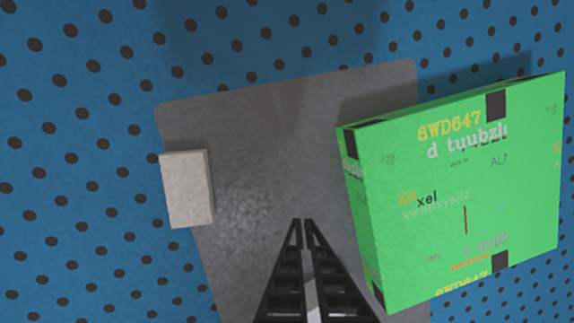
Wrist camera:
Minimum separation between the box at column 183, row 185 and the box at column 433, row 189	11.3 cm
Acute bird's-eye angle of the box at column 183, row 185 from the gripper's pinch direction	86 deg
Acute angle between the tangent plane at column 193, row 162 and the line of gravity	90 deg
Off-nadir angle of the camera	15 deg
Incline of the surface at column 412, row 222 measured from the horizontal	0 deg
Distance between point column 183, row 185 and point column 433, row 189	20.2 cm
